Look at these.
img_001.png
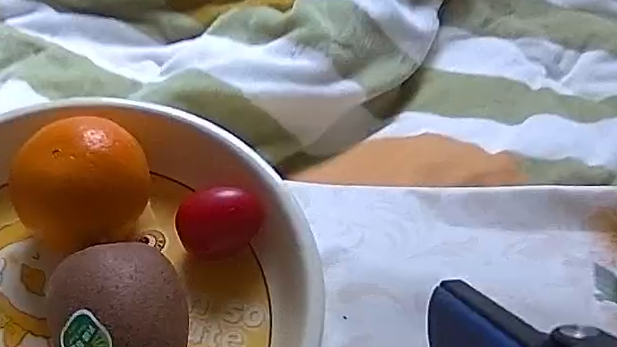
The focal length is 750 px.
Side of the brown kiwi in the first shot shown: left.
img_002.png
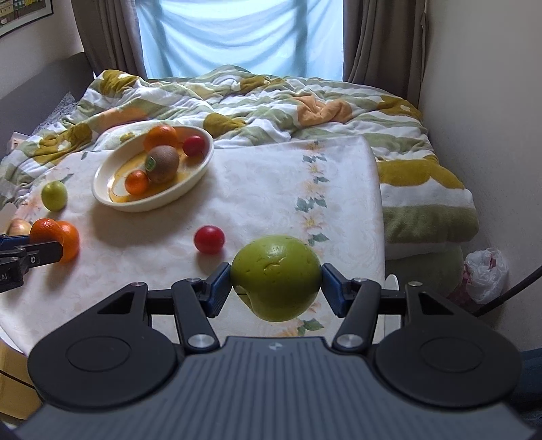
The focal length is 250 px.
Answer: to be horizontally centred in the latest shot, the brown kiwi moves right.
